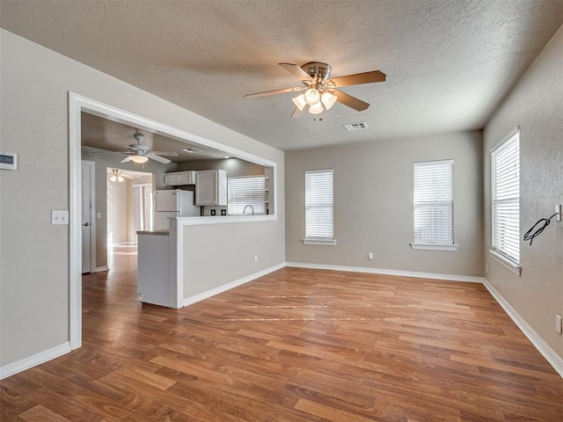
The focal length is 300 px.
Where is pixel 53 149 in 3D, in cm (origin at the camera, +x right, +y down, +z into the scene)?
(-184, -50, 242)

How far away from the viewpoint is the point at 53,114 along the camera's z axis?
7.90ft

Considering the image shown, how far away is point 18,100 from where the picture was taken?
2.20m

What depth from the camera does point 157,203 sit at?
7352 mm

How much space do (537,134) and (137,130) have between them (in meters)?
4.91

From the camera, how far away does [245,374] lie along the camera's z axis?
219 centimetres

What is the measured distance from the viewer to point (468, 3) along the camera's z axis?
1.90 metres

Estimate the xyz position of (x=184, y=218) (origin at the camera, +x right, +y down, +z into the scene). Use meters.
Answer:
(-1.26, 0.10, 3.87)

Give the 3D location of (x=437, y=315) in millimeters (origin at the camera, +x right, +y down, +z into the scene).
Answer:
(1773, 1184, 3402)

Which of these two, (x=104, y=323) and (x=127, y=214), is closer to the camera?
(x=104, y=323)

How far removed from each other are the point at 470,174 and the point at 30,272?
5824 mm

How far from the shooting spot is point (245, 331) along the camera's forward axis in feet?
9.80

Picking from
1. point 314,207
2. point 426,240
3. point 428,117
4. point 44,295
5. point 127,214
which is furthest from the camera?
point 127,214

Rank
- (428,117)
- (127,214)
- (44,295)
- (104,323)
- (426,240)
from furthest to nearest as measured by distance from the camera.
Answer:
(127,214)
(426,240)
(428,117)
(104,323)
(44,295)

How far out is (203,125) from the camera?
417cm

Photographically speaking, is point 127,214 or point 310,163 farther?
point 127,214

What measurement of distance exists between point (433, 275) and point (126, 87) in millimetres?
5328

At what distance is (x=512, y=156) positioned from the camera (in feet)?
11.3

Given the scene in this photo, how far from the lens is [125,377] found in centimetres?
216

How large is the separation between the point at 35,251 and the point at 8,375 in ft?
2.88

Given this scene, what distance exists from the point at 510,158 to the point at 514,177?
0.29 meters

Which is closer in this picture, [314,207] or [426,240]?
[426,240]

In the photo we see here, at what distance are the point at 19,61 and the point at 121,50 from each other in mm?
703
